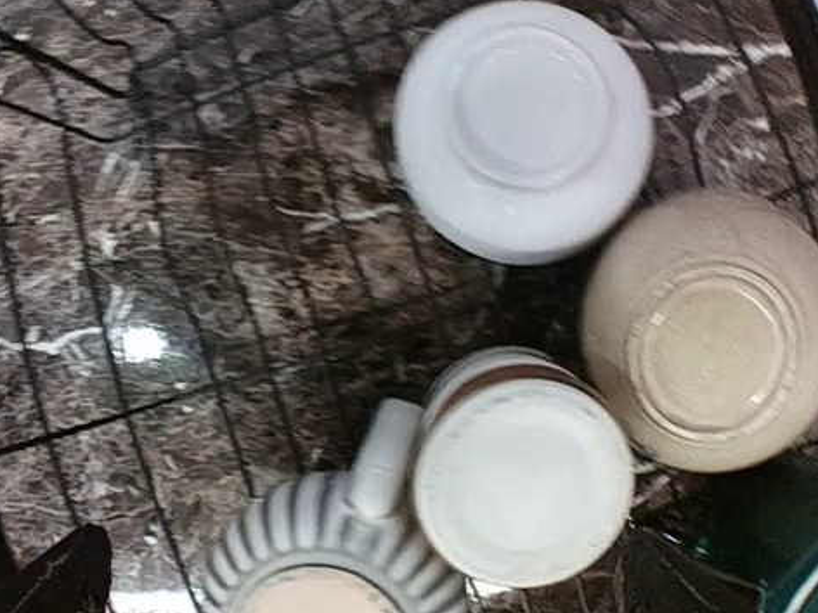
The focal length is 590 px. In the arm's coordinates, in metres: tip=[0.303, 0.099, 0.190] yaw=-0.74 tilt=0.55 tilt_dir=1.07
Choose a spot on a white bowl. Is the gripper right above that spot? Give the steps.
White bowl: at (524, 123)
Spot straight below the gripper: (410, 450)
Gap right in the image ≈ 0.041 m
Gap up in the image ≈ 0.112 m
Image right, in the arm's axes = (cos(yaw), sin(yaw)) = (cos(-0.74), sin(-0.74)) = (0.738, -0.674)
Image up, in the arm's axes = (-sin(yaw), cos(yaw)) = (0.674, 0.738)
Move = gap right × image right + gap up × image up = 0.041 × (0.738, -0.674) + 0.112 × (0.674, 0.738) = (0.106, 0.055) m
Goal = tip + move = (0.303, 0.099) + (0.106, 0.055) = (0.409, 0.154) m
Distance to move = √(0.106² + 0.055²) = 0.119 m
Lined up (within 0.02 m)? 0.119 ≥ 0.02, so no
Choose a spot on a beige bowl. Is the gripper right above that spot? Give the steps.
Beige bowl: at (713, 303)
Spot straight below the gripper: (410, 450)
Gap right in the image ≈ 0.100 m
Gap up in the image ≈ 0.048 m
Image right, in the arm's axes = (cos(yaw), sin(yaw)) = (cos(-0.74), sin(-0.74)) = (0.738, -0.674)
Image up, in the arm's axes = (-sin(yaw), cos(yaw)) = (0.674, 0.738)
Move = gap right × image right + gap up × image up = 0.100 × (0.738, -0.674) + 0.048 × (0.674, 0.738) = (0.106, -0.032) m
Goal = tip + move = (0.303, 0.099) + (0.106, -0.032) = (0.409, 0.067) m
Distance to move = √(0.106² + (-0.032)²) = 0.111 m
Lined up (within 0.02 m)? 0.111 ≥ 0.02, so no
